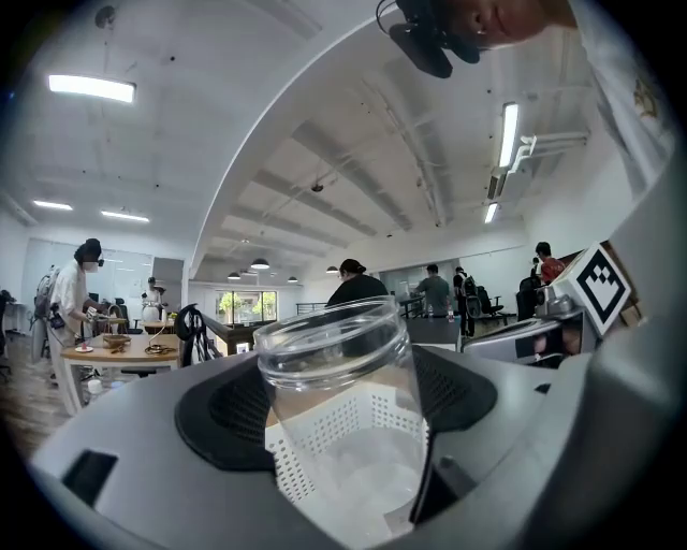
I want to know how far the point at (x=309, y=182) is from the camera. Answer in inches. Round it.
Roughly 131 in.
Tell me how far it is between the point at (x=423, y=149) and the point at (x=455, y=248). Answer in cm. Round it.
Roughly 388 cm.
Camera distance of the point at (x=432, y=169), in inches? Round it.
Roughly 103 in.
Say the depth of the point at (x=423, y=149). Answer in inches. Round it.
Roughly 85 in.
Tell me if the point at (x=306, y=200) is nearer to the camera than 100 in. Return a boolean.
False
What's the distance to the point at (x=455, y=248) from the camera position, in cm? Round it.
Roughly 484 cm.
